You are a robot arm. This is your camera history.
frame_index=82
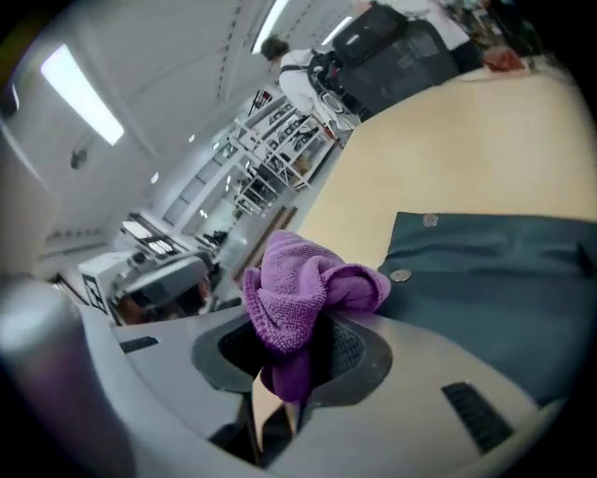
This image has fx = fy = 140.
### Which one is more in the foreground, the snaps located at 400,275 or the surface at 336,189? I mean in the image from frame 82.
The snaps located at 400,275 sits closer.

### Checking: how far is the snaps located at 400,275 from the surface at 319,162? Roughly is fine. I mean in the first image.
I'd say 339 centimetres.

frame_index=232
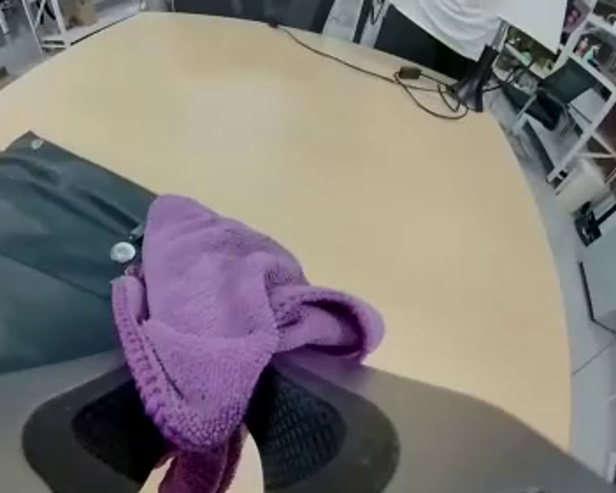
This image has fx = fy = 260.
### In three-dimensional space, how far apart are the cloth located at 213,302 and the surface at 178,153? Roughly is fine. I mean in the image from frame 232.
About 23 centimetres, straight-line.

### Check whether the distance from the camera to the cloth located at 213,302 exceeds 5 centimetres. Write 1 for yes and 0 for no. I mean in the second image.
1

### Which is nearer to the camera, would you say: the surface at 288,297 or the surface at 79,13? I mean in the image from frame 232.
The surface at 288,297 is closest.

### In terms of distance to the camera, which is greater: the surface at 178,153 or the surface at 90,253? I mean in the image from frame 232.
The surface at 178,153 is the more distant one.

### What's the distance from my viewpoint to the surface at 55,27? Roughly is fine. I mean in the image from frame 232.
I'd estimate 132 centimetres.

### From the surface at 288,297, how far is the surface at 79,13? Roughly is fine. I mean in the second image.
Roughly 347 centimetres in a straight line.

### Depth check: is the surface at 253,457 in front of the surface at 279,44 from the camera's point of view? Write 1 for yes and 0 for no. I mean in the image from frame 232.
1

